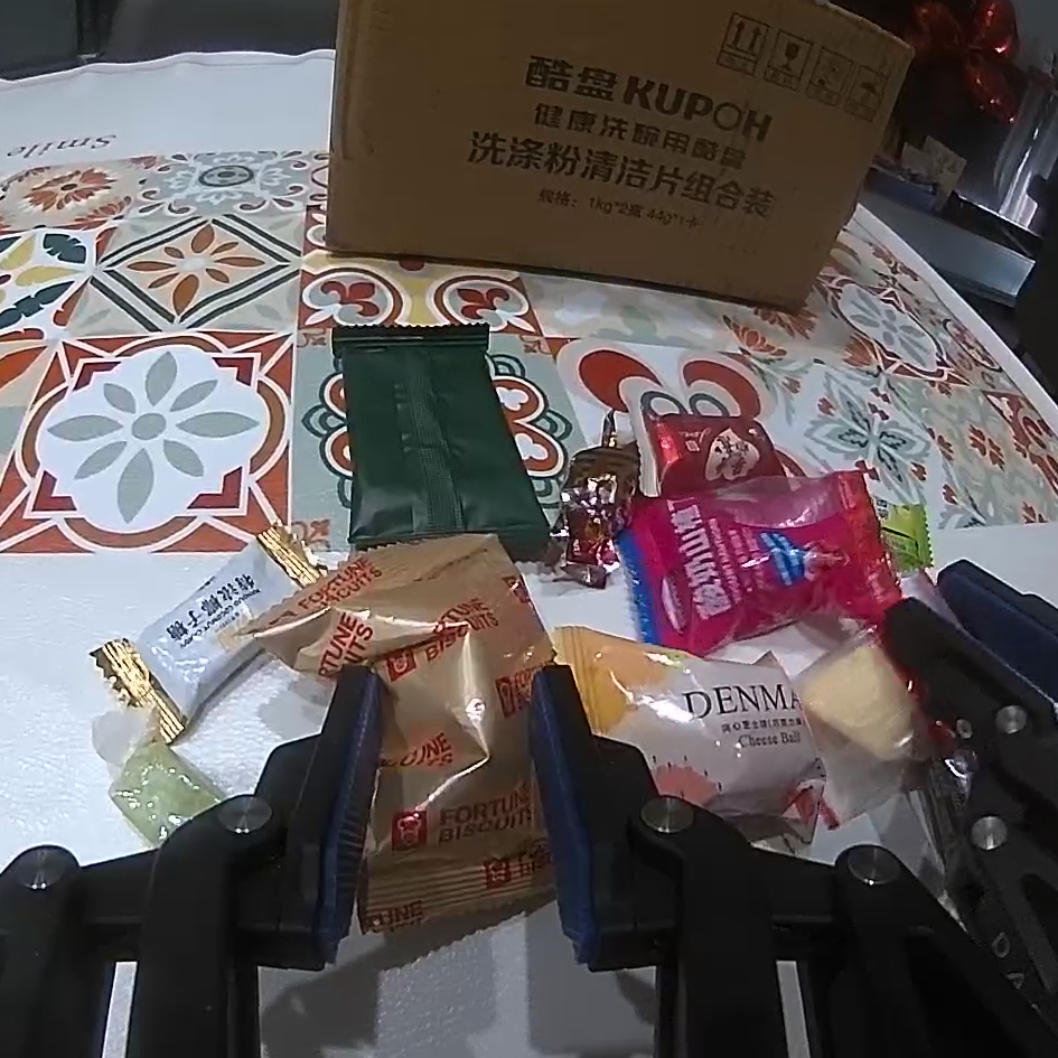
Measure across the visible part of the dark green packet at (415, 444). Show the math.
Actual size ≈ 4.7 cm
Edges: (350, 450), (512, 436)
Size in the image = √((512 - 350)² + (450 - 436)²) = 163 px
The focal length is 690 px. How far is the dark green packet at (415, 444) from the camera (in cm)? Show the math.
Distance from the camera = focal length · actual size / size in the image = 690 · 4.7 / 163 = 19.9 cm
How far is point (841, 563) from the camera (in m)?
0.161
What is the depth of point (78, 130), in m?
0.366
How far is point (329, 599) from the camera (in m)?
0.125
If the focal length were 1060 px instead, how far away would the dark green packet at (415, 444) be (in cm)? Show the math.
Distance from the camera = focal length · actual size / size in the image = 1060 · 4.7 / 163 = 30.6 cm
